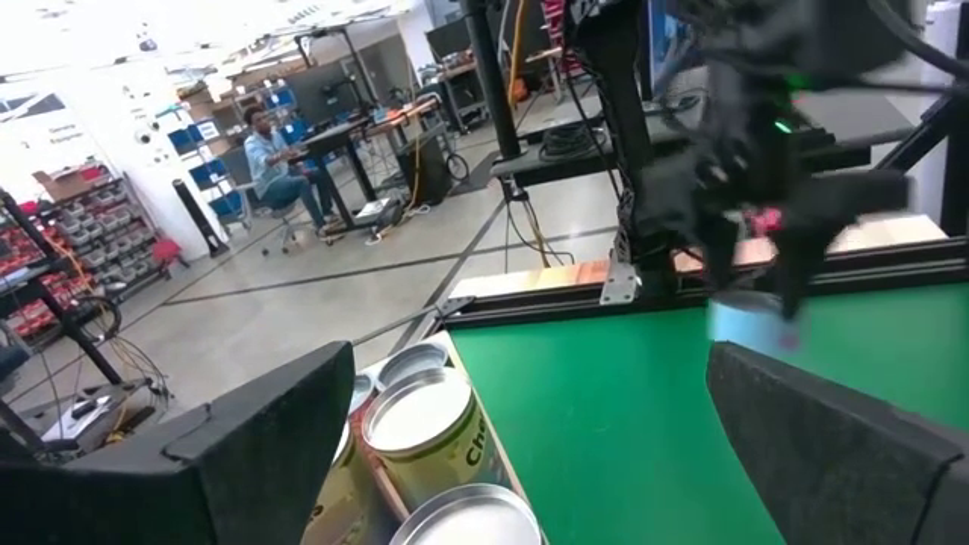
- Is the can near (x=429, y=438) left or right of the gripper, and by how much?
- left: 4.2 centimetres
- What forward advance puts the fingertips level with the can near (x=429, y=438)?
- 11.5 centimetres
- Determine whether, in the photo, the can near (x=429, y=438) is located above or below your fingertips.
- below
